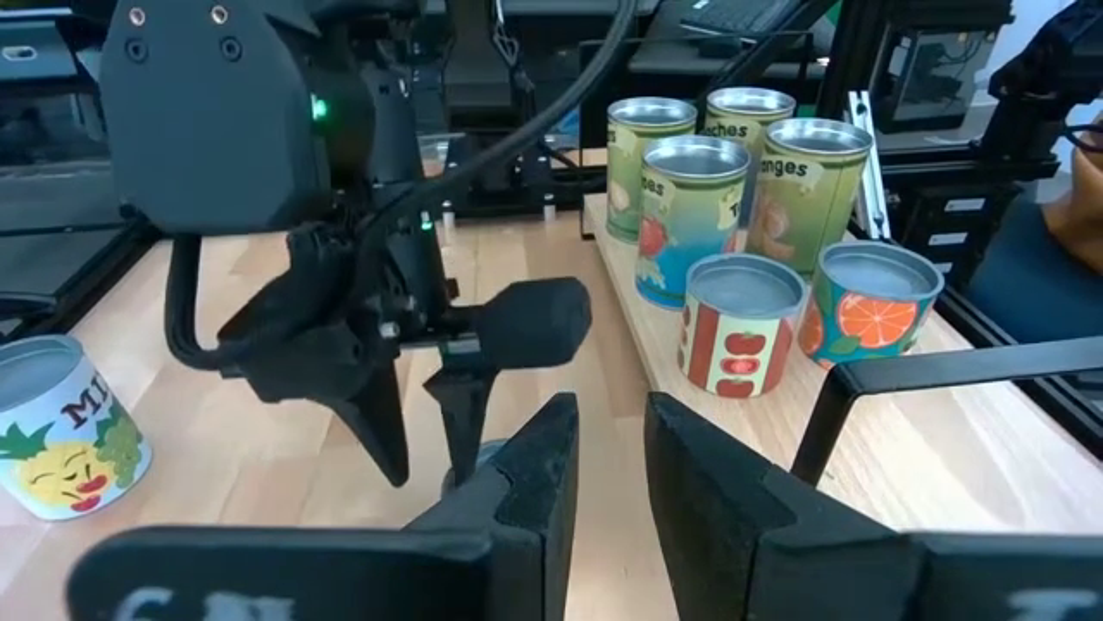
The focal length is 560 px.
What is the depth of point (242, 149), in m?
0.159
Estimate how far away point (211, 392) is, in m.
0.395
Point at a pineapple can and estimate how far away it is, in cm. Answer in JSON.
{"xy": [74, 445], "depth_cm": 29.6}
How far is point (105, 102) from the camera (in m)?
0.157
